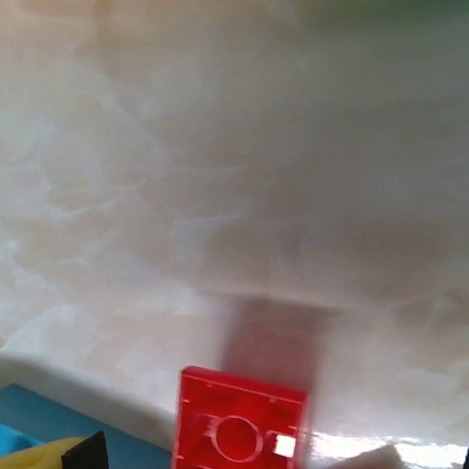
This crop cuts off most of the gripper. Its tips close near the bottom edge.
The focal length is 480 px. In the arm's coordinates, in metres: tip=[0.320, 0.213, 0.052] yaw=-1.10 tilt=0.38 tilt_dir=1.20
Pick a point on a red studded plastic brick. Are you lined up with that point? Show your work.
Red studded plastic brick: at (238, 433)
Spot straight below the gripper: (306, 414)
Offset right in the image ≈ -0.017 m
Offset up in the image ≈ -0.008 m
Image right, in the arm's axes = (cos(yaw), sin(yaw)) = (cos(-1.10), sin(-1.10)) = (0.454, -0.891)
Image up, in the arm's axes = (-sin(yaw), cos(yaw)) = (0.891, 0.454)
Move = offset right * image right + offset up * image up = -0.017 * (0.454, -0.891) + (-0.008) * (0.891, 0.454) = (-0.015, 0.012) m
Target = tip + move = (0.320, 0.213) + (-0.015, 0.012) = (0.305, 0.225) m
Length of the move = sqrt((-0.015)^2 + 0.012^2) = 0.019 m
Lined up (within 0.02 m)? 0.019 < 0.02, so yes
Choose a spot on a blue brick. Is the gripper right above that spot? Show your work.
Blue brick: at (11, 421)
Spot straight below the gripper: (306, 414)
Offset right in the image ≈ -0.090 m
Offset up in the image ≈ -0.015 m
Image right, in the arm's axes = (cos(yaw), sin(yaw)) = (cos(-1.10), sin(-1.10)) = (0.454, -0.891)
Image up, in the arm's axes = (-sin(yaw), cos(yaw)) = (0.891, 0.454)
Move = offset right * image right + offset up * image up = -0.090 * (0.454, -0.891) + (-0.015) * (0.891, 0.454) = (-0.054, 0.073) m
Target = tip + move = (0.320, 0.213) + (-0.054, 0.073) = (0.266, 0.286) m
Length of the move = sqrt((-0.054)^2 + 0.073^2) = 0.091 m
Lined up (within 0.02 m)? 0.091 >= 0.02, so no
